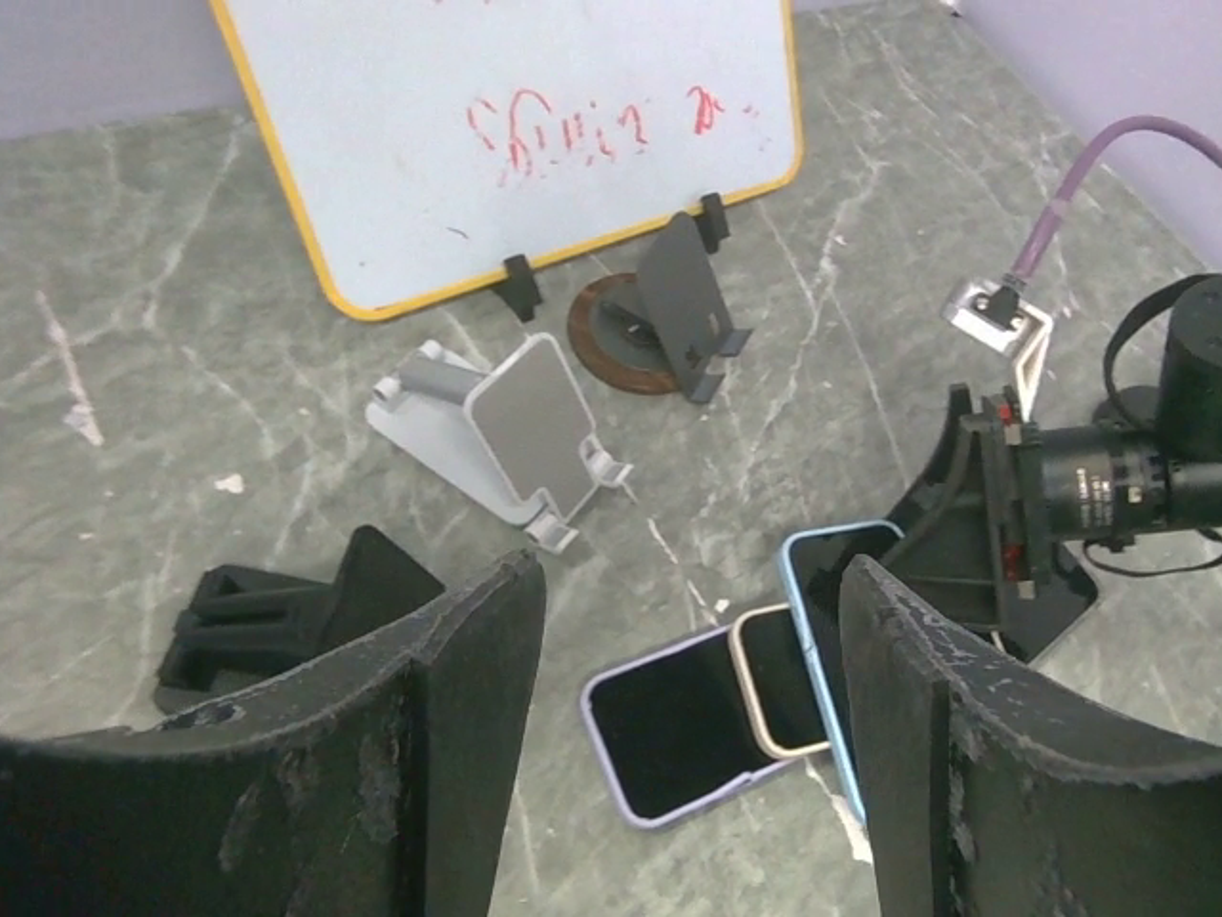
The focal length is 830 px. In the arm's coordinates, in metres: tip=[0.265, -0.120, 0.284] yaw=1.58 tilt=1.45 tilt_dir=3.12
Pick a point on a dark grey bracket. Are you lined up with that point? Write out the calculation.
Dark grey bracket: at (673, 300)
Where the gripper would land if it went straight down: (546, 809)
Gap right in the picture ≈ 0.034 m
Gap up in the picture ≈ 0.267 m
Picture right, in the arm's axes = (cos(yaw), sin(yaw)) = (cos(1.58), sin(1.58)) = (-0.009, 1.000)
Picture up, in the arm's axes = (-sin(yaw), cos(yaw)) = (-1.000, -0.009)
Move = gap right × picture right + gap up × picture up = 0.034 × (-0.009, 1.000) + 0.267 × (-1.000, -0.009) = (-0.267, 0.032) m
Goal = tip + move = (0.265, -0.120) + (-0.267, 0.032) = (-0.002, -0.088) m
Distance to move = √((-0.267)² + 0.032²) = 0.269 m
Lined up (within 0.02 m)? 0.269 ≥ 0.02, so no
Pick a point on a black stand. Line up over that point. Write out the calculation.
Black stand: at (262, 621)
Where the gripper would land if it went straight down: (546, 809)
Gap right in the picture ≈ -0.134 m
Gap up in the picture ≈ 0.065 m
Picture right, in the arm's axes = (cos(yaw), sin(yaw)) = (cos(1.58), sin(1.58)) = (-0.009, 1.000)
Picture up, in the arm's axes = (-sin(yaw), cos(yaw)) = (-1.000, -0.009)
Move = gap right × picture right + gap up × picture up = -0.134 × (-0.009, 1.000) + 0.065 × (-1.000, -0.009) = (-0.064, -0.135) m
Goal = tip + move = (0.265, -0.120) + (-0.064, -0.135) = (0.201, -0.255) m
Distance to move = √((-0.064)² + (-0.135)²) = 0.149 m
Lined up before the move (within 0.02 m)? 0.149 ≥ 0.02, so no
